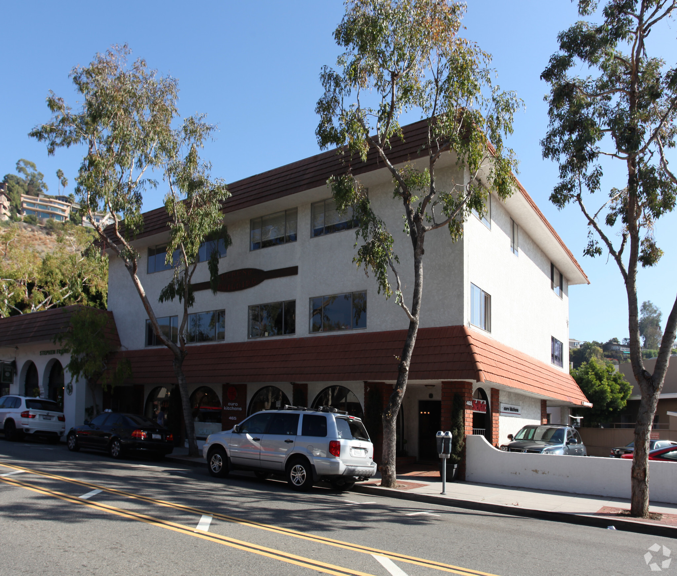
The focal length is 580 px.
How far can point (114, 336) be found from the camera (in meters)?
26.4

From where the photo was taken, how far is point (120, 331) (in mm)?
26734

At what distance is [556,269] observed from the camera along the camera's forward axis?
94.4 feet

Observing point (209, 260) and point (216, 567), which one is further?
point (209, 260)

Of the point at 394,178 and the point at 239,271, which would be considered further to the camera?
the point at 239,271

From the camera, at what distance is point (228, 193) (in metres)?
19.7

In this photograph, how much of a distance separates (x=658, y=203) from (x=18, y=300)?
40.3m

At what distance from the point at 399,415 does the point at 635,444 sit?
28.7 feet

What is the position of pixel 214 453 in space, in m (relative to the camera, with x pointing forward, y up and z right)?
(14.36, -4.07, -3.06)

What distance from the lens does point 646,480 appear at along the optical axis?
10.9m

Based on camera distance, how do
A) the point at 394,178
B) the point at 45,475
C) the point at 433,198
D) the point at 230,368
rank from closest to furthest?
the point at 45,475 → the point at 394,178 → the point at 433,198 → the point at 230,368

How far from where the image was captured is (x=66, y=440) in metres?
22.1

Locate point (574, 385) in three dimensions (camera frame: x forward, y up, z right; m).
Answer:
(28.00, -4.66, 11.32)

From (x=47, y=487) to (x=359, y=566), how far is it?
7.04 meters

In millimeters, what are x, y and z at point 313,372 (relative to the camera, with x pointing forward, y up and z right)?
(17922, -2606, -757)

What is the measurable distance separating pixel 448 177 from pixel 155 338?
1478cm

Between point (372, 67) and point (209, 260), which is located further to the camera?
point (209, 260)

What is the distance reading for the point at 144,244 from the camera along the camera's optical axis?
2588 cm

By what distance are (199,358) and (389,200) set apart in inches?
375

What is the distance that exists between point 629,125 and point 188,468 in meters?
13.9

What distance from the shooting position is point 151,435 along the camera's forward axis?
17.9m

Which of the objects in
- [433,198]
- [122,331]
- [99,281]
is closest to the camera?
[433,198]

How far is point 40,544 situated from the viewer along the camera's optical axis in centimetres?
695
